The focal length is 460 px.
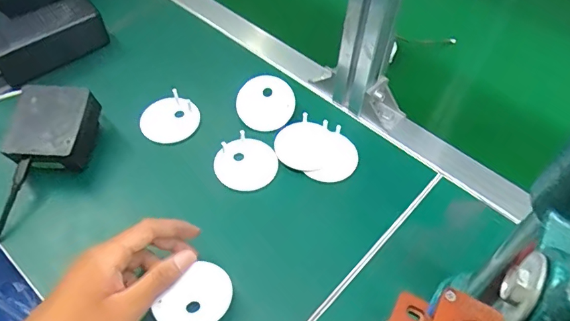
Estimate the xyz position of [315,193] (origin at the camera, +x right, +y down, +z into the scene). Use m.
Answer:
(0.031, 0.033, 0.464)

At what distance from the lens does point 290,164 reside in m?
0.463

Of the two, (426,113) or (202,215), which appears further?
(426,113)

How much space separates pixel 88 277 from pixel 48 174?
15.8 cm

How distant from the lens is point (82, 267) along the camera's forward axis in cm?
32.5

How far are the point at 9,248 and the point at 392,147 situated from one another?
0.379 meters

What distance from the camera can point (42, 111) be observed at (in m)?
0.448

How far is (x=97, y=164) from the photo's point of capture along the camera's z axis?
457mm

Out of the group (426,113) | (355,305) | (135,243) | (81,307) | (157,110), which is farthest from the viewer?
(426,113)

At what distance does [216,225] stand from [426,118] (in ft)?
2.263

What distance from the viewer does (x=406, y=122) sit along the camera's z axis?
0.510 metres

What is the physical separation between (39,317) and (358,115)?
1.154 feet

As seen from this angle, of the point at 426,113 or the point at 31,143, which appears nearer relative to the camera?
the point at 31,143

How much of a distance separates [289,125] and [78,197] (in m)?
0.223

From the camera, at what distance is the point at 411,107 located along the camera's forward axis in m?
1.005

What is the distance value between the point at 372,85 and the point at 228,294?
0.840 ft

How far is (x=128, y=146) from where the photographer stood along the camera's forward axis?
18.56 inches

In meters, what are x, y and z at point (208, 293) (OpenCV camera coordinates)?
(-0.060, 0.105, 0.367)

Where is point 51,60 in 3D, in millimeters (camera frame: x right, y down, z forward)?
(-259, -111, 516)

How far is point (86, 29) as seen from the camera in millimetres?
521

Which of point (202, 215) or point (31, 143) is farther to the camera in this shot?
point (202, 215)

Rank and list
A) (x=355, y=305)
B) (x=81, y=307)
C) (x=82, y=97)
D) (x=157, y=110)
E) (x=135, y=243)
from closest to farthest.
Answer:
(x=81, y=307)
(x=135, y=243)
(x=355, y=305)
(x=82, y=97)
(x=157, y=110)

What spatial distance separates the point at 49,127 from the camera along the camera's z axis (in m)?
0.433
